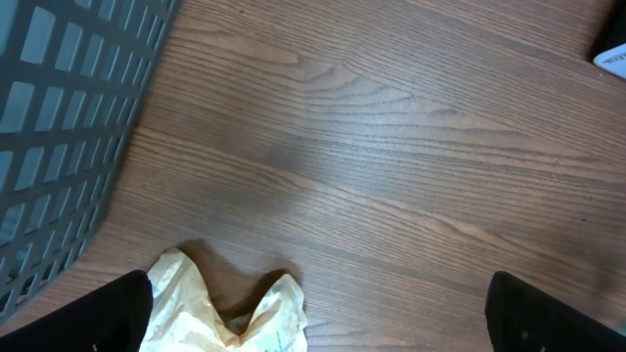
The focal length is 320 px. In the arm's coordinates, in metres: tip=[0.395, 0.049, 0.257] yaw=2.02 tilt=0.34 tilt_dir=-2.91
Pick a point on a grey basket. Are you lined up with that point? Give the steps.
Grey basket: pixel (81, 45)
Where the gripper would land: (296, 178)
Gap right in the image ≈ -0.128 m
Gap up in the image ≈ 0.097 m
Image right, in the arm's axes = (cos(yaw), sin(yaw)) = (cos(2.02), sin(2.02)) = (-0.434, 0.901)
Image up, in the arm's axes = (-sin(yaw), cos(yaw)) = (-0.901, -0.434)
Move = gap right × image right + gap up × image up = -0.128 × (-0.434, 0.901) + 0.097 × (-0.901, -0.434) = (-0.032, -0.157) m
Goal = tip + move = (0.395, 0.049) + (-0.032, -0.157) = (0.363, -0.108) m
Length of the move = √((-0.032)² + (-0.157)²) = 0.160 m
Lined up (within 0.02 m)? 0.160 ≥ 0.02, so no
